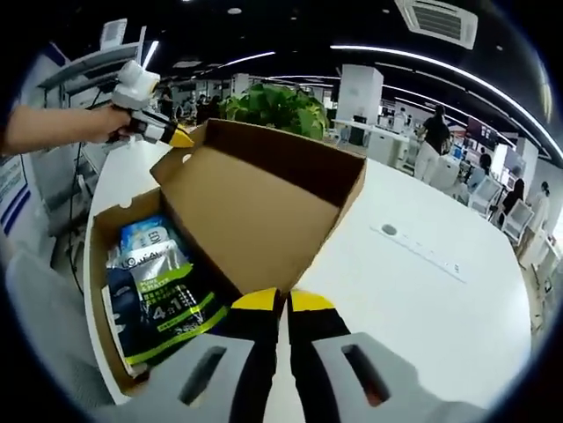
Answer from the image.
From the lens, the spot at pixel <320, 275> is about 28cm away.
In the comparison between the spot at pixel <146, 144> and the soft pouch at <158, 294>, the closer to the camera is the soft pouch at <158, 294>.
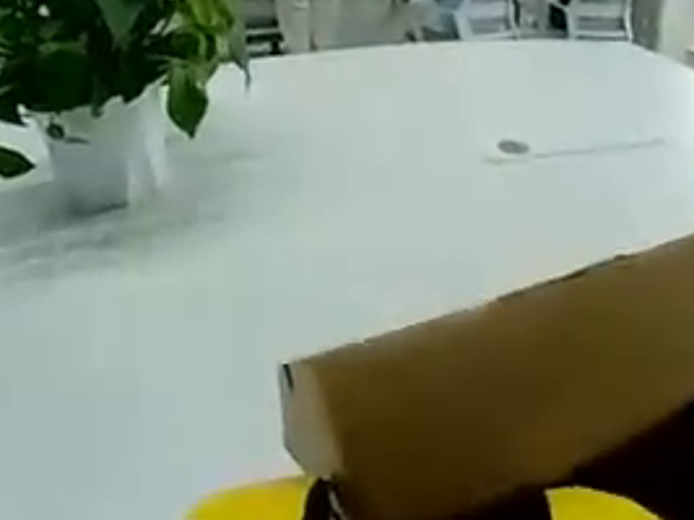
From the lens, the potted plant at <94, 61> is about 45cm away.
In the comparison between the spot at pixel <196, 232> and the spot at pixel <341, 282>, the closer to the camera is the spot at pixel <341, 282>.
